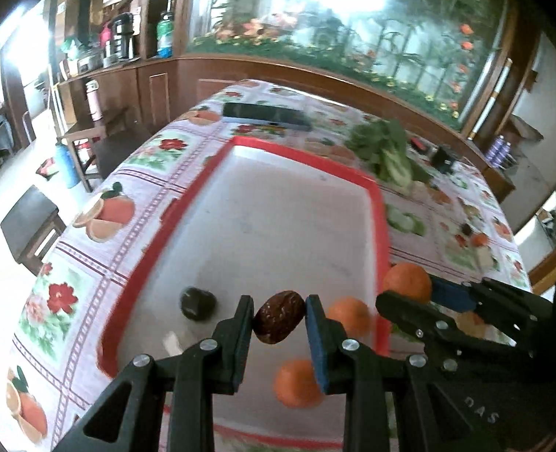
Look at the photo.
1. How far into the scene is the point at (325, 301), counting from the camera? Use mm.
186
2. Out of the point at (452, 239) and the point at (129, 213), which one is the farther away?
point at (452, 239)
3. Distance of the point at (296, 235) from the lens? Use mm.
226
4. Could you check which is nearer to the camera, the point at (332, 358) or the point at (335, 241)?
point at (332, 358)
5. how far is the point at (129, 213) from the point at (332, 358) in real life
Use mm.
227
